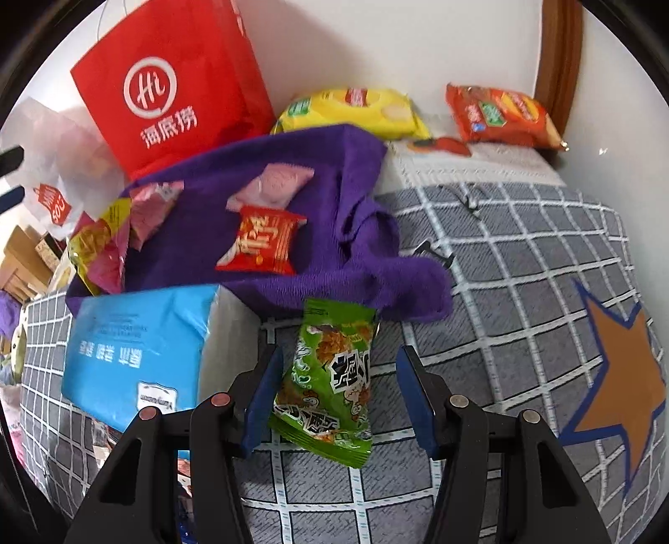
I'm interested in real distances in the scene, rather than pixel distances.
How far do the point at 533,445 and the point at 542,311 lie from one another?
0.128 m

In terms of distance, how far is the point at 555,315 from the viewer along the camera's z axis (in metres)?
0.134

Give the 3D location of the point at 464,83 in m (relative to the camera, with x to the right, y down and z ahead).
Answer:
(0.197, -0.317, 0.278)

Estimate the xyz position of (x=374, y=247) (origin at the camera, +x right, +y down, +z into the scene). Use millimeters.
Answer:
(19, -21, 139)

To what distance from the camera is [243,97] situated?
0.211 meters

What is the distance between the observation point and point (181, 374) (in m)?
0.091

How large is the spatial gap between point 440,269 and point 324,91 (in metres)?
0.301

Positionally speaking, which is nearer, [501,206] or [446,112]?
[501,206]

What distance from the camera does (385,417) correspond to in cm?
12.4

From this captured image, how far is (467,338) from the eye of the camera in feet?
0.452

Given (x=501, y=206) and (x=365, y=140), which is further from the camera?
(x=365, y=140)

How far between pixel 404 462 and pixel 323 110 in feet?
1.102

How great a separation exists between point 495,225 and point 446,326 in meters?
0.102

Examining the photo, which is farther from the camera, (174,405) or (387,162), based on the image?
(387,162)

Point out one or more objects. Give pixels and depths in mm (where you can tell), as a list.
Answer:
- blue tissue pack [138,343]: 99 mm
- red packet [261,241]: 168 mm
- yellow chip bag [356,111]: 253 mm
- grey checked cover [523,260]: 160 mm
- green snack packet [330,377]

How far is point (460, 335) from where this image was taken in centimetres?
13.9

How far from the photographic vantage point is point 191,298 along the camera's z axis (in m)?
0.111

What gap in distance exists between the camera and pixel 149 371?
9.2 centimetres
